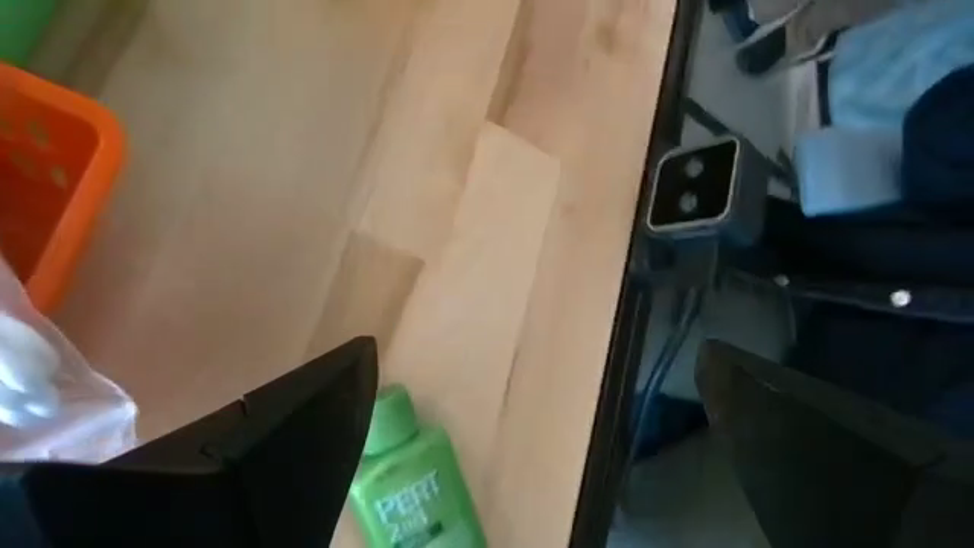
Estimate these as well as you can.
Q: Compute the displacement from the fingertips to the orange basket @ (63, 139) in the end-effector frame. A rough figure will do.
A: 10 centimeters to the left, 5 centimeters up, 1 centimeter forward
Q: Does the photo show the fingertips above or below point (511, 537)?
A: above
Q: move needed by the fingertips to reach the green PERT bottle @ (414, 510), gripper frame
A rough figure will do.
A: 4 centimeters to the left, 7 centimeters down, 3 centimeters forward
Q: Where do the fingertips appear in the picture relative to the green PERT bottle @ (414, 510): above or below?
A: above
